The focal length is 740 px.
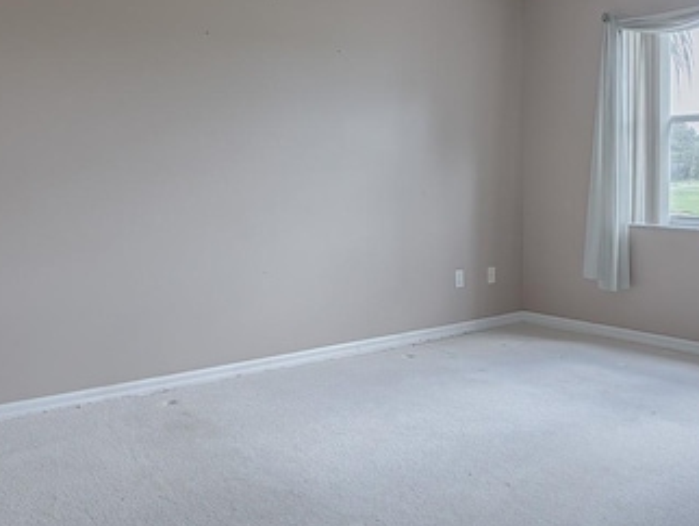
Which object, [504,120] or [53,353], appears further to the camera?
[504,120]

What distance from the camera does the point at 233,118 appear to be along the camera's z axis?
161 inches

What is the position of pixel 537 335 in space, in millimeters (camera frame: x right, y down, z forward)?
(1287, 486, 5050)

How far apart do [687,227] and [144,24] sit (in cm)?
338

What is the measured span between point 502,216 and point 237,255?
212 centimetres

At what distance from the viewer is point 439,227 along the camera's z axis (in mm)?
5030

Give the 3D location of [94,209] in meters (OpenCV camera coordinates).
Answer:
(-1.21, -0.27, 3.70)

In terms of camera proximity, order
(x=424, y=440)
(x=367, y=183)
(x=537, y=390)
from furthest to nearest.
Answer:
(x=367, y=183) > (x=537, y=390) > (x=424, y=440)

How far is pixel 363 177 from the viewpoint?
464 cm

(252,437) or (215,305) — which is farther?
(215,305)

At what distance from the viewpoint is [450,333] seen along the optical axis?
514cm

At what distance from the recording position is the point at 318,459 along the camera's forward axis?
2.99 metres

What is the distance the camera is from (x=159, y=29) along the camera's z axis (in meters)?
3.78

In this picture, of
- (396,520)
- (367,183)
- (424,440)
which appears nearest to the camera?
(396,520)

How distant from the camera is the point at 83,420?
3.52 m

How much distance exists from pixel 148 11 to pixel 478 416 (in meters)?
2.55

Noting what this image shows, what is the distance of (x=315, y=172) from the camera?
14.5 ft

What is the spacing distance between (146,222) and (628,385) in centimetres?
260

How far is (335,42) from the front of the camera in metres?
4.41

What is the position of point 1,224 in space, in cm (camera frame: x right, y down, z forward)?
(-154, -18, 347)

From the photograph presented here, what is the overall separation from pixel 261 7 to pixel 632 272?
287 centimetres

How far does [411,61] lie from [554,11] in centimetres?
123

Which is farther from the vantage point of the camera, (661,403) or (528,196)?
(528,196)
